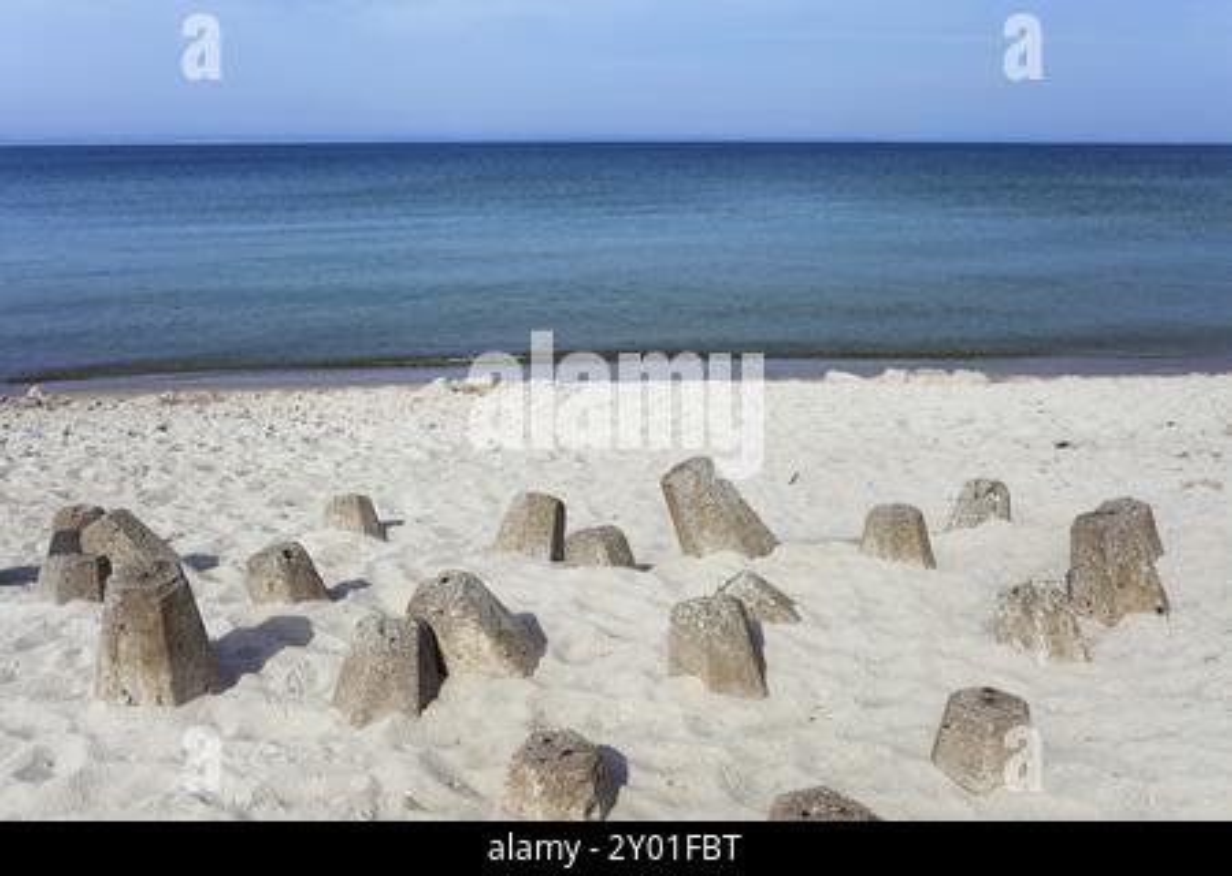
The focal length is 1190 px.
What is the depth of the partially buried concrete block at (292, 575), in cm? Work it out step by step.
Edge pixels: (245, 582), (324, 582)
Physical size ≈ 33.2 cm
Size in the image = 324 - 245 = 79 px
Depth = focal length * physical size / size in the image = 1190 * 33.2 / 79 = 500.1 cm
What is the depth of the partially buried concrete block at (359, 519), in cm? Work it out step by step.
Edge pixels: (325, 511), (386, 527)
Physical size ≈ 34.4 cm
Size in the image = sqrt((386 - 325)^2 + (527 - 511)^2) = 63 px
Depth = focal length * physical size / size in the image = 1190 * 34.4 / 63 = 649.8 cm
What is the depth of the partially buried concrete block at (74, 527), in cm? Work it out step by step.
Edge pixels: (83, 503), (53, 555)
Physical size ≈ 30.4 cm
Size in the image = sqrt((83 - 53)^2 + (555 - 503)^2) = 60 px
Depth = focal length * physical size / size in the image = 1190 * 30.4 / 60 = 602.9 cm
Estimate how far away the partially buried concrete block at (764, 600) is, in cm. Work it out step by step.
Edge pixels: (729, 576), (797, 623)
Physical size ≈ 33.6 cm
Size in the image = sqrt((797 - 729)^2 + (623 - 576)^2) = 83 px
Depth = focal length * physical size / size in the image = 1190 * 33.6 / 83 = 481.7 cm
